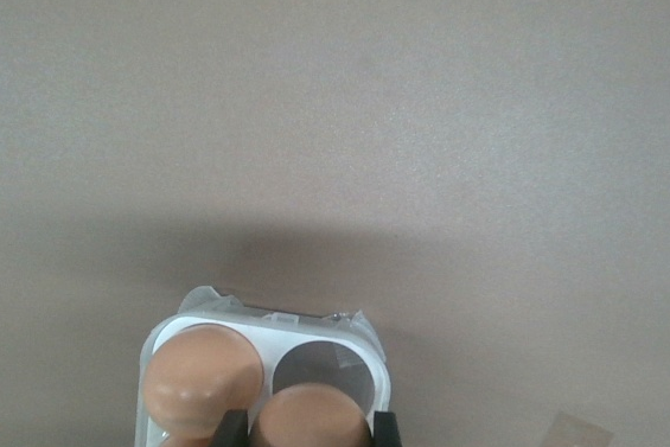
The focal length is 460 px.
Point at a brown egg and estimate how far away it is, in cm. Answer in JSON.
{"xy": [206, 371], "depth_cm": 17.1}
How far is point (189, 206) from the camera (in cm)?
21.0
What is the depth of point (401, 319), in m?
0.214
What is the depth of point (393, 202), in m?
0.206
